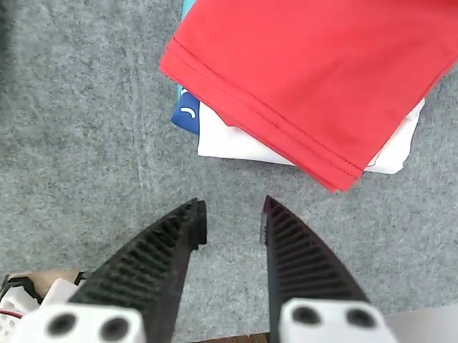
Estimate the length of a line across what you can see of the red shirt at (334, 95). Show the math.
Real size ≈ 15.3 cm
Endpoints: (182, 95), (424, 95)
Size in the image = 424 − 182 = 242 px
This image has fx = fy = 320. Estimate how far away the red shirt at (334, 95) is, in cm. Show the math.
Depth = focal length × real size / size in the image = 320 × 15.3 / 242 = 20.2 cm
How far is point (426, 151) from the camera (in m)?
0.302
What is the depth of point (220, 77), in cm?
20.1
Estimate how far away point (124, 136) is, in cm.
25.4
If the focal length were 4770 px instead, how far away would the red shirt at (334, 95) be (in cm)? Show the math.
Depth = focal length × real size / size in the image = 4770 × 15.3 / 242 = 301.6 cm
